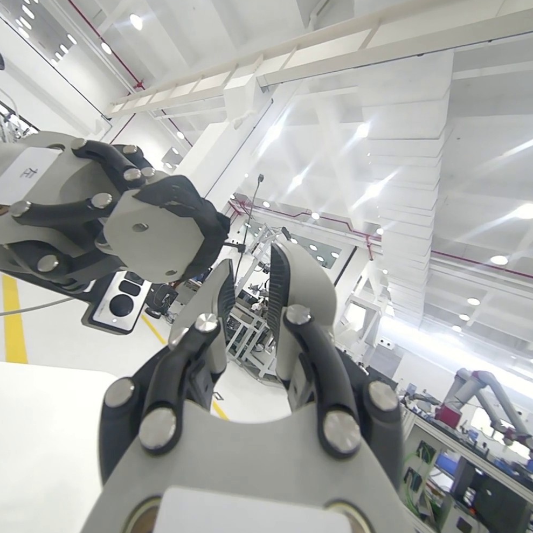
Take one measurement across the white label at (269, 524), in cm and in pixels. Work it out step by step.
Real size: about 3.7 cm
Edges: (156, 524), (349, 524)
Size in the image = 349 - 156 = 193 px
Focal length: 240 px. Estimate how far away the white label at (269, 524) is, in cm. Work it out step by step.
Distance from the camera = focal length * real size / size in the image = 240 * 3.7 / 193 = 4.6 cm
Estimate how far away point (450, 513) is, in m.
2.004
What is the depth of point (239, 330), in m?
3.934
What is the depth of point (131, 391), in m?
0.069
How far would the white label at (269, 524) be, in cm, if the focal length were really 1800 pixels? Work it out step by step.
Distance from the camera = focal length * real size / size in the image = 1800 * 3.7 / 193 = 34.5 cm
